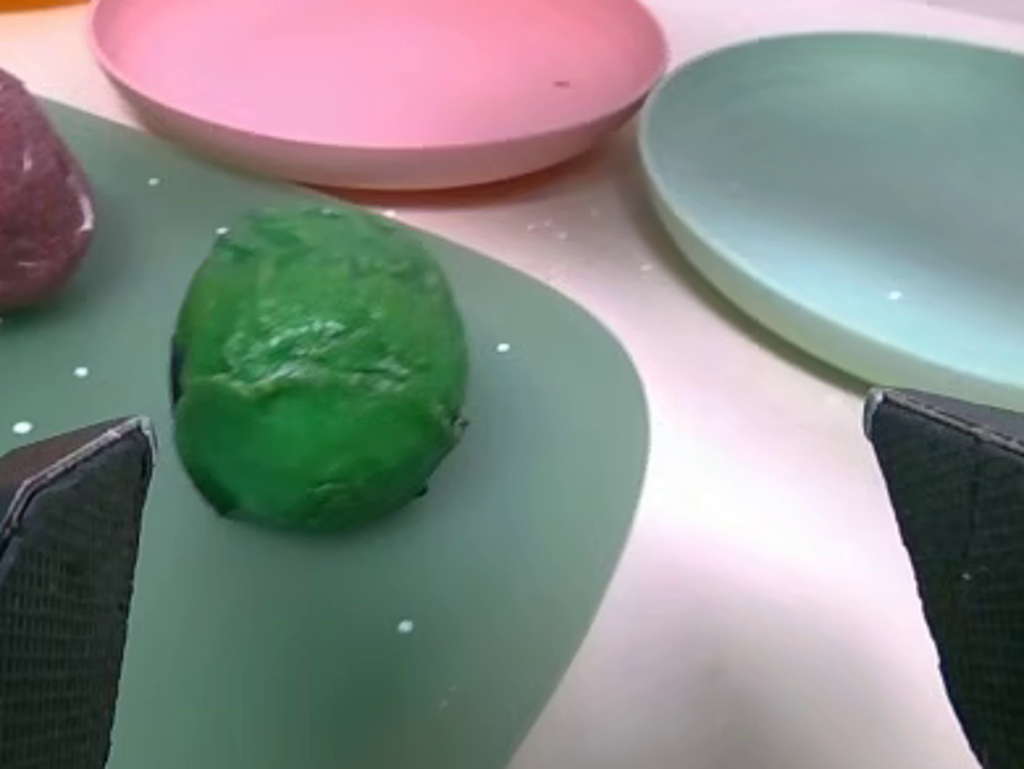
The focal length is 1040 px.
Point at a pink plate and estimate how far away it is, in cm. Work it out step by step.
Location: (350, 56)
Endpoints: (101, 59), (665, 59)
Size in the image = 665 − 101 = 564 px
Actual size ≈ 18.6 cm
Distance from the camera = focal length × actual size ÷ size in the image = 1040 × 18.6 ÷ 564 = 34.3 cm
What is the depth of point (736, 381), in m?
0.244
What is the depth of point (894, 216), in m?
0.299
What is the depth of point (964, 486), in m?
0.086
